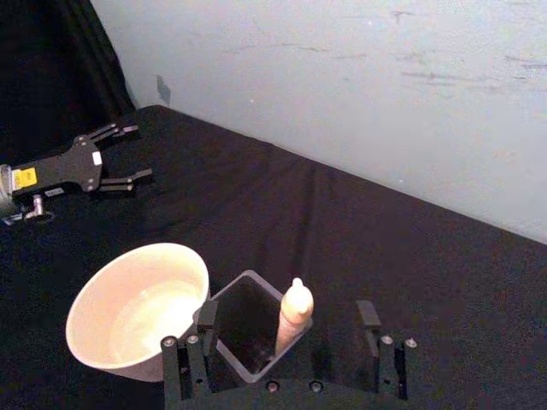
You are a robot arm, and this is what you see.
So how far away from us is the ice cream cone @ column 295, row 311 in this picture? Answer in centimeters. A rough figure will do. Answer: 17
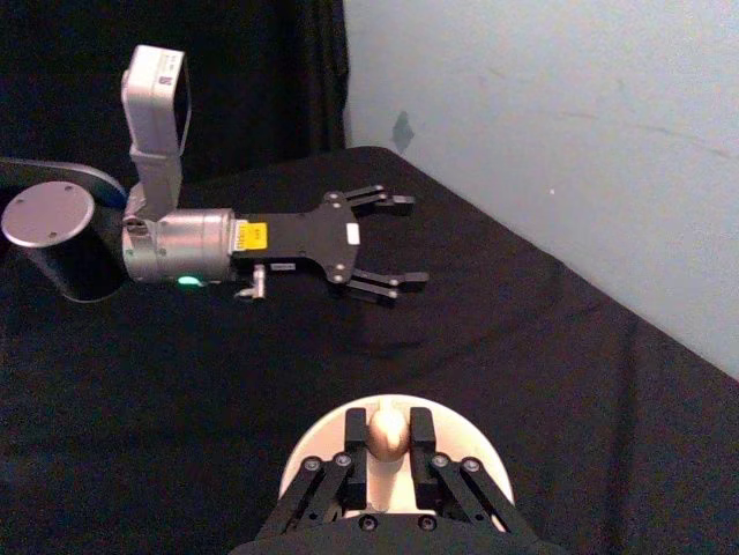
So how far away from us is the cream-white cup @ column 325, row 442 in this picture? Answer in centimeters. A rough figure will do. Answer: 29
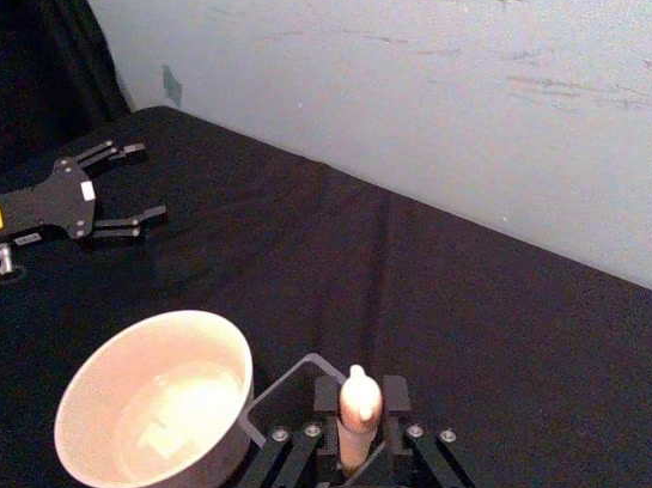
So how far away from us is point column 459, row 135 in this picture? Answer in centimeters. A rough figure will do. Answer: 45
